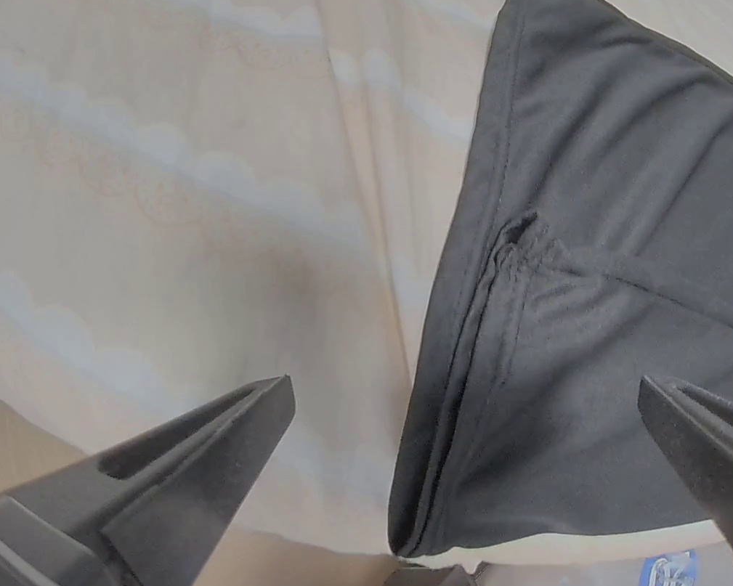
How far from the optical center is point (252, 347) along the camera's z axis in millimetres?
131

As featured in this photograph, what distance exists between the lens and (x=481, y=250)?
0.466 ft

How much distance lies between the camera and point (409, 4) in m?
0.162

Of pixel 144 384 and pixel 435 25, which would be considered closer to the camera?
pixel 144 384

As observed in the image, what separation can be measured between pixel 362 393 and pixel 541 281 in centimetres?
8.1

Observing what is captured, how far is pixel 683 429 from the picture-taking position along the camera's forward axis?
0.065 meters

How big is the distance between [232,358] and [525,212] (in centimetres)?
12.5

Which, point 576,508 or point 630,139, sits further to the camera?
point 630,139

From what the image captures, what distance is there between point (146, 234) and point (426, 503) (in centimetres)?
13.2

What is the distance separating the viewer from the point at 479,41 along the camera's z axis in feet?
0.537

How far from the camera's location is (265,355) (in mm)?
131

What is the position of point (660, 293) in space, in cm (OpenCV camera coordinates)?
(13.9, 0.7, 14.8)

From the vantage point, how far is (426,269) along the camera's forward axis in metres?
0.141

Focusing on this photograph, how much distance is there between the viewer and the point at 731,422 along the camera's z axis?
0.180 ft

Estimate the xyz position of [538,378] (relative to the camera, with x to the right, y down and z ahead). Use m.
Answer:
(0.063, 0.035, 0.136)

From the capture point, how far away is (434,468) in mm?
124

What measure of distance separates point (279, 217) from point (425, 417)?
0.282ft

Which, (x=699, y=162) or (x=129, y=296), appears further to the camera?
(x=699, y=162)

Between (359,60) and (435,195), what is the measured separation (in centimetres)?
7.3

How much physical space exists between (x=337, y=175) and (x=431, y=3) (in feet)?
0.398

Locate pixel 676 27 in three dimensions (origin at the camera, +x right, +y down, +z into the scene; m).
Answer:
(0.261, -0.221, 0.197)
